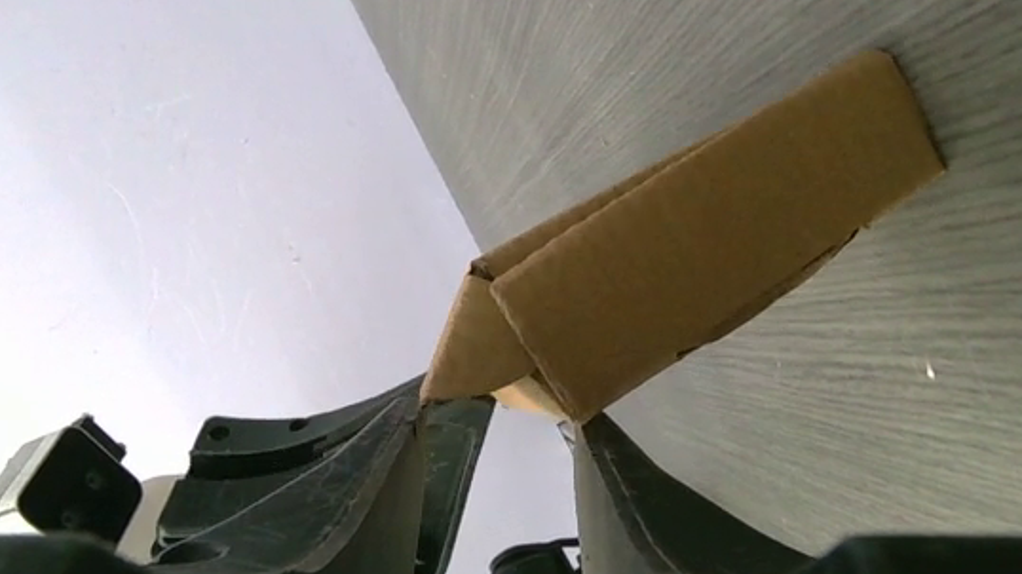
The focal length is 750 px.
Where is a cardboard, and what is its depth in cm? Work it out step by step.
Pixel: (650, 270)
Edges: (425, 398), (923, 121)
Span in the image = √((923 − 425)² + (398 − 121)²) = 570 px
Actual span ≈ 9.4 cm
Depth = focal length × actual span / span in the image = 750 × 9.4 / 570 = 12.4 cm
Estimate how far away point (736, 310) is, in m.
0.119
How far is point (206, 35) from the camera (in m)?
0.751
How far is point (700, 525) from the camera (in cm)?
8.6
